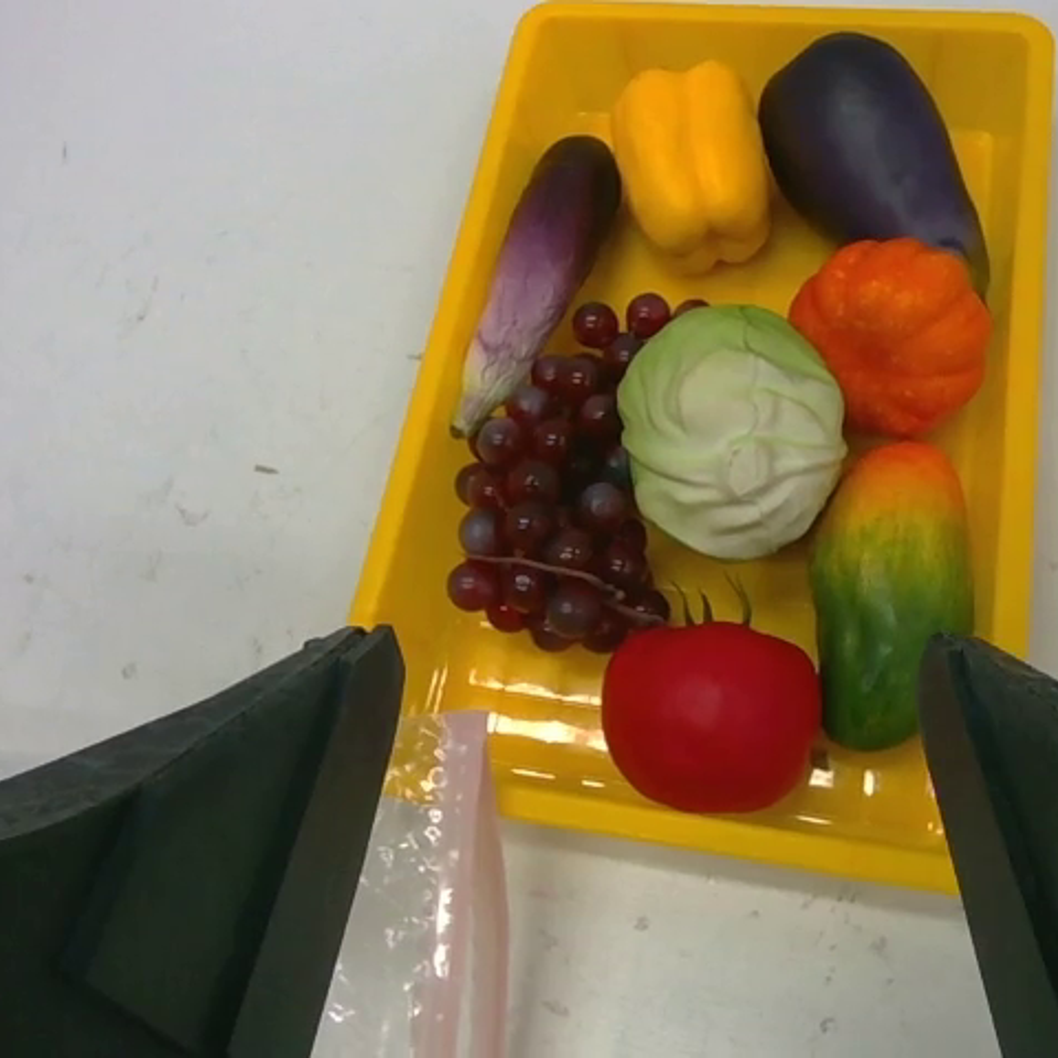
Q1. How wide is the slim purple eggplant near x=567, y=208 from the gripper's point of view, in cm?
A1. around 3.4 centimeters

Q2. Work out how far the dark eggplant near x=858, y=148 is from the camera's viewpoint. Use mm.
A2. around 407 millimeters

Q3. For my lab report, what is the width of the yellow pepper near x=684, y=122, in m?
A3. around 0.063 meters

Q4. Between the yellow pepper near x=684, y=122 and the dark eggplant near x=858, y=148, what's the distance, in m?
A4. around 0.076 meters

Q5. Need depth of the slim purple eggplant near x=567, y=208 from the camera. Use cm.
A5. around 43.1 centimeters

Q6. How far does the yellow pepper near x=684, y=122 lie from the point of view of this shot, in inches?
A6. around 16.3 inches

